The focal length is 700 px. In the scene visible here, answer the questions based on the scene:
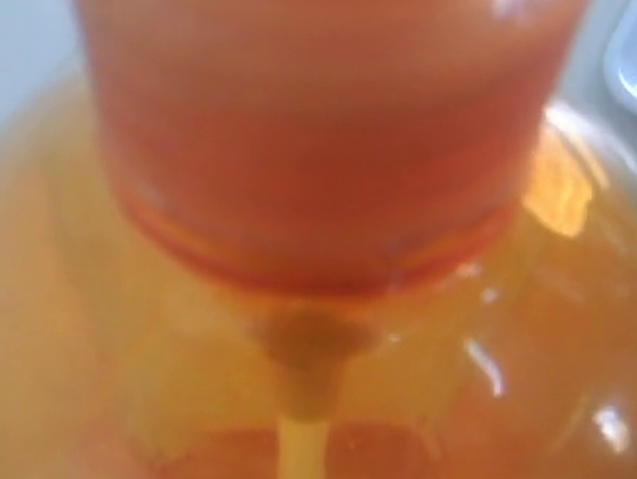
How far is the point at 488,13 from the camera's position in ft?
1.169

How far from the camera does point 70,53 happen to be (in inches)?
16.43

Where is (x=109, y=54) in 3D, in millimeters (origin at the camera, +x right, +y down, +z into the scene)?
(-113, -99, 371)

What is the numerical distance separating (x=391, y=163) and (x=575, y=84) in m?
0.089

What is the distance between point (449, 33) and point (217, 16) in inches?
4.73

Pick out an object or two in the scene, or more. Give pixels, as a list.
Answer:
- bottle [309,375]

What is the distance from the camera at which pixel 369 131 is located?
34.6 cm

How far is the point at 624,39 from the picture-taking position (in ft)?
1.003

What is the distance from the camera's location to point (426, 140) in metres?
0.345

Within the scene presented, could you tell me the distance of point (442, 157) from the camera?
345mm

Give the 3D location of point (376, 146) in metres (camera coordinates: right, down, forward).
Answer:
(0.029, -0.046, 0.346)

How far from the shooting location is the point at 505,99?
34.7 centimetres

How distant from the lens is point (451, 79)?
349 mm
